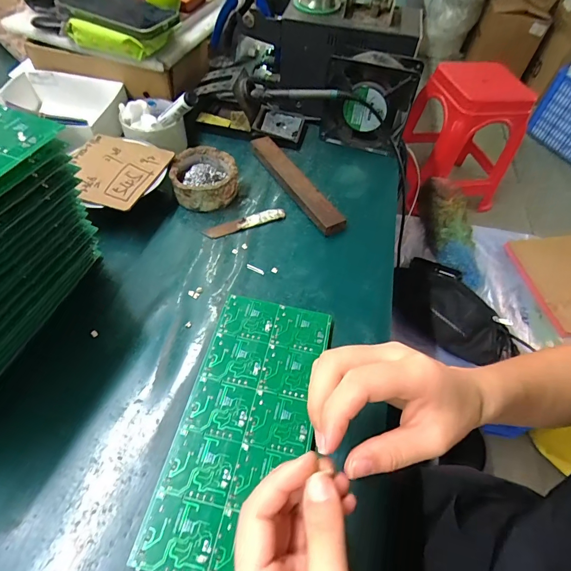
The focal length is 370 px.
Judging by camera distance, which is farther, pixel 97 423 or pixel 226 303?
pixel 226 303

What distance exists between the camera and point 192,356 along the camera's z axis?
0.343m

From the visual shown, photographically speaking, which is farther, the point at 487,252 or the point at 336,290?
the point at 487,252

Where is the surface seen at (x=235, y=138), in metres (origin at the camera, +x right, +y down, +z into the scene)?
(-0.076, -0.225, 0.562)

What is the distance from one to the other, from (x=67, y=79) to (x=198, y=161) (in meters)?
0.254

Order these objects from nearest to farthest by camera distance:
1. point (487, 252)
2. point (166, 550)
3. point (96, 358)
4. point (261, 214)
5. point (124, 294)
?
1. point (166, 550)
2. point (96, 358)
3. point (124, 294)
4. point (261, 214)
5. point (487, 252)

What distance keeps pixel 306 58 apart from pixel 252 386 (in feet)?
1.512

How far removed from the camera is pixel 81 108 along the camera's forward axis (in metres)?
0.584

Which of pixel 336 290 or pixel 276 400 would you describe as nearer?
pixel 276 400

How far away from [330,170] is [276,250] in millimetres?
192

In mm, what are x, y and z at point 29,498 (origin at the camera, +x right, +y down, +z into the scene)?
(-187, 155, 268)

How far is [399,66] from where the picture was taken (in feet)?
1.557

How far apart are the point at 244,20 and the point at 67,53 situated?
0.254 metres

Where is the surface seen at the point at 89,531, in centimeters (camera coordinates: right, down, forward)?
(-13.8, 17.3, 25.9)

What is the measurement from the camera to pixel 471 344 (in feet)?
2.319

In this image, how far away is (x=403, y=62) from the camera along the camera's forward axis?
0.478 metres

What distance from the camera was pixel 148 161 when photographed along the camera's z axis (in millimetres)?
450

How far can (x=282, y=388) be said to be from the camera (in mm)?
320

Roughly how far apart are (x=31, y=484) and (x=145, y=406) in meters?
0.092

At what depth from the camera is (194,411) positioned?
0.305 metres

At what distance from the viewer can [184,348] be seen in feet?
1.139

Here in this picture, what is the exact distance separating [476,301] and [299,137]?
464 mm

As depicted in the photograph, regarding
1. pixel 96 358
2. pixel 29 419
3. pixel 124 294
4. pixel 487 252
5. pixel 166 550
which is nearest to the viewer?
pixel 166 550
